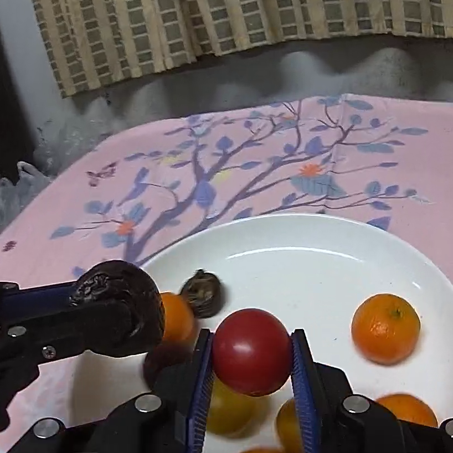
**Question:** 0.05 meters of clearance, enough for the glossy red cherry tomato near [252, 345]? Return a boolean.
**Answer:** true

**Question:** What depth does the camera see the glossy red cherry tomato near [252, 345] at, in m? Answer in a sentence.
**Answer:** The glossy red cherry tomato near [252, 345] is at a depth of 0.106 meters.

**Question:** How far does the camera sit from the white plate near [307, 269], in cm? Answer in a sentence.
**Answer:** Looking through the camera, the white plate near [307, 269] is about 26.4 centimeters away.

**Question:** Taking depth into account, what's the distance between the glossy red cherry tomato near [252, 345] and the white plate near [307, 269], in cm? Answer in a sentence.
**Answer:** Between the glossy red cherry tomato near [252, 345] and the white plate near [307, 269], the distance is 16.4 centimeters.

